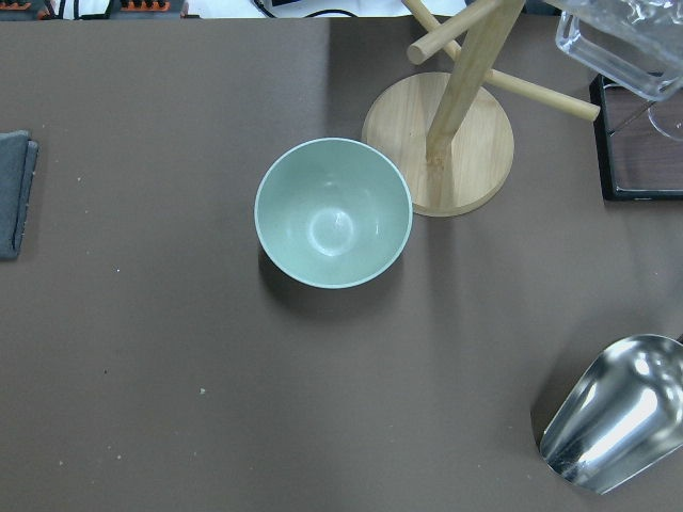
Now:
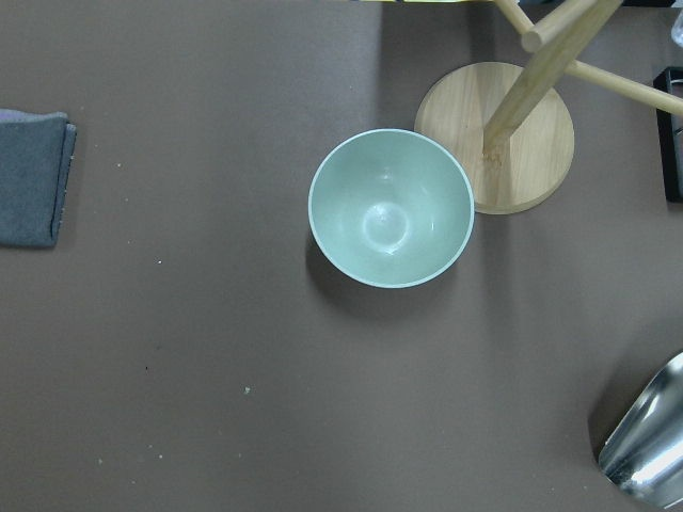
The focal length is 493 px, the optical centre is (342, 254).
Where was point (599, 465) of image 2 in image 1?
[541, 454]
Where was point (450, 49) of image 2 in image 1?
[395, 61]
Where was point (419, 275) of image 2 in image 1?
[363, 275]
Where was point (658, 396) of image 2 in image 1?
[596, 384]
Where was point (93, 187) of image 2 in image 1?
[54, 200]
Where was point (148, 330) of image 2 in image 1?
[107, 335]
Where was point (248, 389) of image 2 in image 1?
[203, 390]
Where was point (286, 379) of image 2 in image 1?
[240, 379]
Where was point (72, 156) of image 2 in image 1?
[33, 171]
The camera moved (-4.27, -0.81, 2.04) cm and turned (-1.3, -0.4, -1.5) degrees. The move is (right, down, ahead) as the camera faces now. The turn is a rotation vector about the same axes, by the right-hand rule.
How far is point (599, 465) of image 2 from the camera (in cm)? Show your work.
Match in image 1: (541, 454)
Lens distortion: small
Corrected for the turn = (541, 454) rotated by (1.3, 0.4, 1.5) degrees = (538, 447)
Disparity in x = 538 - 599 = -61 px
Pixels from centre = 538 - 342 = 196 px
Depth = (focal length * move right - pixels from centre * move ahead) / disparity = (493 * (-4.27) - 196 * 2.04) / (-61) = (-2105.11 - 399.84) / (-61) = -2504.95 / (-61) = 41.1 cm
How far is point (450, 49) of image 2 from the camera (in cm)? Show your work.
Match in image 1: (395, 61)
Lens distortion: small
Corrected for the turn = (395, 61) rotated by (1.3, 0.4, 1.5) degrees = (404, 49)
Disparity in x = 404 - 450 = -46 px
Pixels from centre = 404 - 342 = 62 px
Depth = (focal length * move right - pixels from centre * move ahead) / disparity = (493 * (-4.27) - 62 * 2.04) / (-46) = (-2105.11 - 126.48) / (-46) = -2231.59 / (-46) = 48.5 cm
